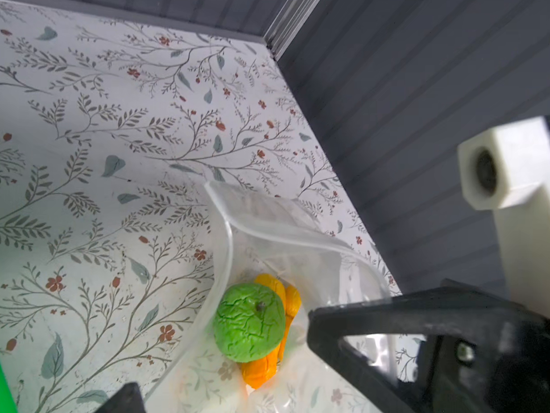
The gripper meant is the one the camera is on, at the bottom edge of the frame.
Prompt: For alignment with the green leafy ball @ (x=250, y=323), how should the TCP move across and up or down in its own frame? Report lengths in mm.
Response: The gripper should go 34 millimeters left and 108 millimeters down.

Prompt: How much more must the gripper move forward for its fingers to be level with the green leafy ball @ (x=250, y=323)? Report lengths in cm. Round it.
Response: Roughly 15 centimeters ahead of the tips.

